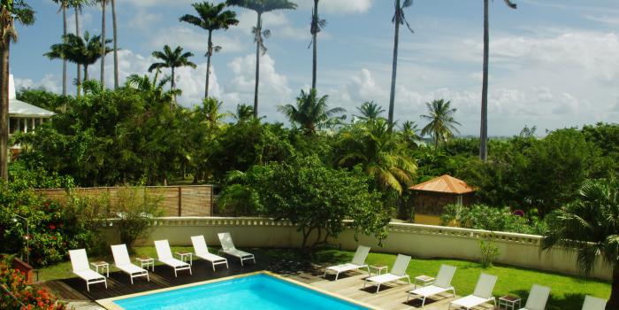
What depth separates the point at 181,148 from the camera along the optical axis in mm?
25500

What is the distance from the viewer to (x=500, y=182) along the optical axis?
24.3 metres

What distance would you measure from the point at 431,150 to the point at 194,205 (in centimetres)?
2649

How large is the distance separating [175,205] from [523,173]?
15.2m

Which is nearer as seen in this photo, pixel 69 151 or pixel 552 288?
pixel 552 288

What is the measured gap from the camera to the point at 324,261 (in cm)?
1773

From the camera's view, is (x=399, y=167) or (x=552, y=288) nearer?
(x=552, y=288)

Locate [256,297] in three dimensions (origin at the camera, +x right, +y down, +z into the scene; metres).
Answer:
(-1.50, 3.98, 14.80)

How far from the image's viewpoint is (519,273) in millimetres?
16078

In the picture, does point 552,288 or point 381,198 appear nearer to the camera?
point 552,288

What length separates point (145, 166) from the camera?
23.1 m

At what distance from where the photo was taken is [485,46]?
3331cm

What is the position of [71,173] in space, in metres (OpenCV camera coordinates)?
(-9.77, 0.74, 21.61)

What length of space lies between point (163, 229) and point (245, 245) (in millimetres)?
3037

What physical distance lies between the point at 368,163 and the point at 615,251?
40.1 feet

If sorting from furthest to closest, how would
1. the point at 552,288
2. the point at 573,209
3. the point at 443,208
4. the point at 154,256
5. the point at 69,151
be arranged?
the point at 443,208, the point at 69,151, the point at 154,256, the point at 552,288, the point at 573,209

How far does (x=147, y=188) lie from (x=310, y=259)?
611 centimetres

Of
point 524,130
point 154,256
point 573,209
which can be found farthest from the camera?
point 524,130

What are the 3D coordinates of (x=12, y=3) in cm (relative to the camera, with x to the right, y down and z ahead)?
(-1005, -514, 1786)

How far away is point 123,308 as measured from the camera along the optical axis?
41.8 ft

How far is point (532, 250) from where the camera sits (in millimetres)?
16656

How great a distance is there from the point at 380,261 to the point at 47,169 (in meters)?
13.7

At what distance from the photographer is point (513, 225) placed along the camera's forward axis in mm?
18109
